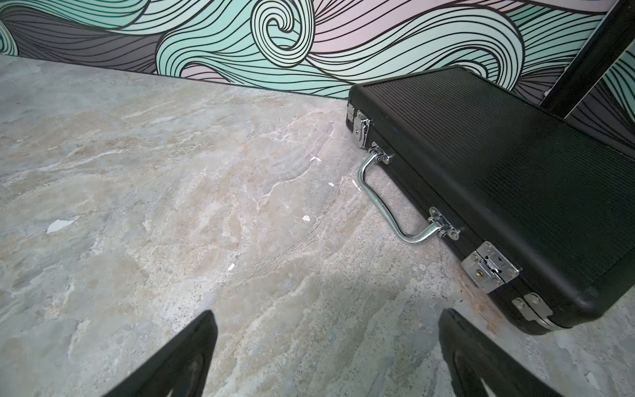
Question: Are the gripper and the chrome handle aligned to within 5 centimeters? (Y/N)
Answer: N

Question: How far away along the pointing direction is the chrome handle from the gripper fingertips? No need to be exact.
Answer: 11 centimeters

